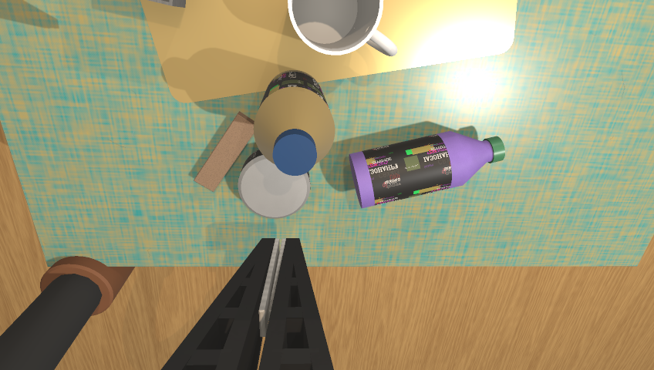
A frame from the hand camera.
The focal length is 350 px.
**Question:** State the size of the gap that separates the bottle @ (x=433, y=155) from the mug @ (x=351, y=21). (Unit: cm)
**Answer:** approx. 10.3 centimeters

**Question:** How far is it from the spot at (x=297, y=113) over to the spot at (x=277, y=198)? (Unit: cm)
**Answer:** approx. 17.7 centimeters

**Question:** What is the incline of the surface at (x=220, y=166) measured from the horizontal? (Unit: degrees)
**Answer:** approx. 0 degrees

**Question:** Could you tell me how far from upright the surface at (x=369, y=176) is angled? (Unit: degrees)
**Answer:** approx. 60 degrees

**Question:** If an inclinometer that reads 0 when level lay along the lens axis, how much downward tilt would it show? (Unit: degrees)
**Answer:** approx. 65 degrees

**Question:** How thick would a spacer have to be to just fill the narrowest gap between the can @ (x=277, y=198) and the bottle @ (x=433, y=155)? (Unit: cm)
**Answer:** approx. 5.3 centimeters

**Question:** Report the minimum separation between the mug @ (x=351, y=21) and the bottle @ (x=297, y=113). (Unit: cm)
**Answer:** approx. 3.1 centimeters

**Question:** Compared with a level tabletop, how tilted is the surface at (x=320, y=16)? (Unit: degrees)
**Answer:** approx. 0 degrees

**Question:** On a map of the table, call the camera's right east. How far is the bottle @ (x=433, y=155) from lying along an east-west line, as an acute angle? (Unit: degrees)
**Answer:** approx. 12 degrees

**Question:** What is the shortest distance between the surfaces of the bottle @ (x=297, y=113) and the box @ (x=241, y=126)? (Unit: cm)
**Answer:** approx. 1.7 centimeters

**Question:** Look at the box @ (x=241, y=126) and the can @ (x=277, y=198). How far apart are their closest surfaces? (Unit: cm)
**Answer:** approx. 1.1 centimeters

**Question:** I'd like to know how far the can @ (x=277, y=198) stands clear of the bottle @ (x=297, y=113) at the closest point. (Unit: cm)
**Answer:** approx. 2.4 centimeters

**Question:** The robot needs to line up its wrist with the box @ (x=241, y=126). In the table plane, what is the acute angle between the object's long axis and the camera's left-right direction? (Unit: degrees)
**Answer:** approx. 53 degrees

